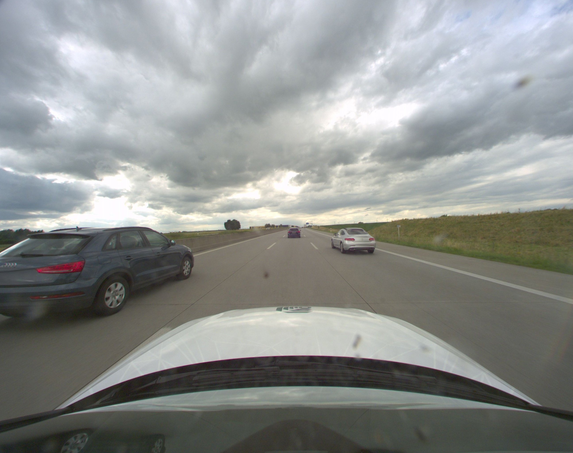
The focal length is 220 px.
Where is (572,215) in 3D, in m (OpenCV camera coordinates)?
(32.16, -1.24, 23.51)

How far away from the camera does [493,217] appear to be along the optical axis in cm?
3293

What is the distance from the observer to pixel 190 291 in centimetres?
524

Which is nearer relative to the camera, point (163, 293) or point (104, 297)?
point (104, 297)

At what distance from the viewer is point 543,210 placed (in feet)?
89.8

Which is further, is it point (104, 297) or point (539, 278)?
point (539, 278)

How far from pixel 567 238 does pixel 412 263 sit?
2507 cm

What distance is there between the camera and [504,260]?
8367 mm

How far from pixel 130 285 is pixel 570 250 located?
28.9m

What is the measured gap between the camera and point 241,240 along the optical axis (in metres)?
25.3

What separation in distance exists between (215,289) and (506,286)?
23.3 feet

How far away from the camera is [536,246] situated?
66.3 ft

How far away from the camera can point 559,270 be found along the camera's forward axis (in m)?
6.55

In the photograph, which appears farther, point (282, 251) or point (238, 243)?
point (238, 243)

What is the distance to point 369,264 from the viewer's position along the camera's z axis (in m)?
8.38

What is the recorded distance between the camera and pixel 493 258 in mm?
8934

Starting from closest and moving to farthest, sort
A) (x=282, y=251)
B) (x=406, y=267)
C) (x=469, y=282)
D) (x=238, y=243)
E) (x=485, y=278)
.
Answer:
(x=469, y=282)
(x=485, y=278)
(x=406, y=267)
(x=282, y=251)
(x=238, y=243)

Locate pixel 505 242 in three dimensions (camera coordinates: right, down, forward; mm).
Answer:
(24579, 1771, 23651)

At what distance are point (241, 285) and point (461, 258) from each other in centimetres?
965

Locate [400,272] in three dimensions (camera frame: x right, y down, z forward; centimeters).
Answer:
(366, 146, 684)

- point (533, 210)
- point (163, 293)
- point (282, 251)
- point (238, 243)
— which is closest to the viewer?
point (163, 293)

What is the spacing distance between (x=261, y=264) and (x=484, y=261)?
8.93 metres

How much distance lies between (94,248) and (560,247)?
1259 inches
